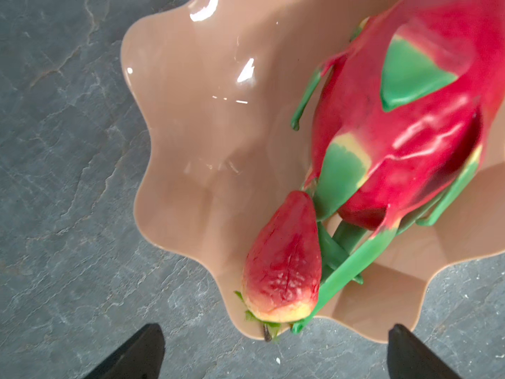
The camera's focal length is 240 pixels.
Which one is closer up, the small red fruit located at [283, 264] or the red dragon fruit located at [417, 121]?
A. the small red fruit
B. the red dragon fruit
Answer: B
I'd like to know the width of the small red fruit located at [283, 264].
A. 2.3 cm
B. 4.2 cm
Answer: B
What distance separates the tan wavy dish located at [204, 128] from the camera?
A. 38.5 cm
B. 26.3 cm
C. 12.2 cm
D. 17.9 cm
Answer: D
